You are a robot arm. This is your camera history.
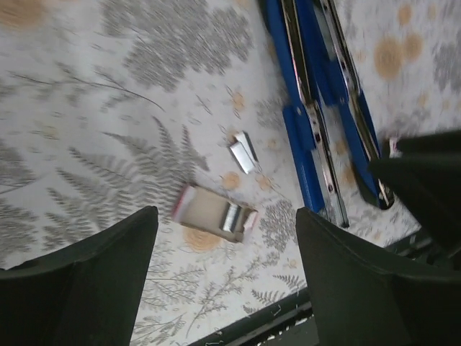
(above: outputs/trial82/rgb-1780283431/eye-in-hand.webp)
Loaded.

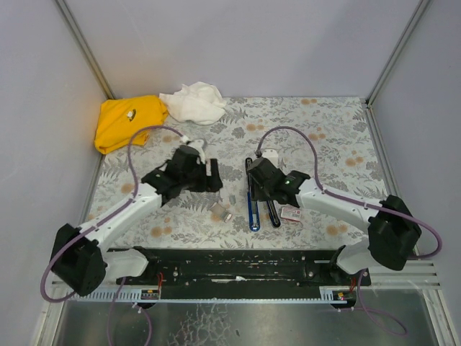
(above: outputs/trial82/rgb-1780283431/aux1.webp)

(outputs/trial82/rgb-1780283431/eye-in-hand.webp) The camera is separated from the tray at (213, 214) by 278 mm.
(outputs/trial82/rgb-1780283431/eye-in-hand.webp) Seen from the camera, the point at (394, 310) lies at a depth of 60 mm.
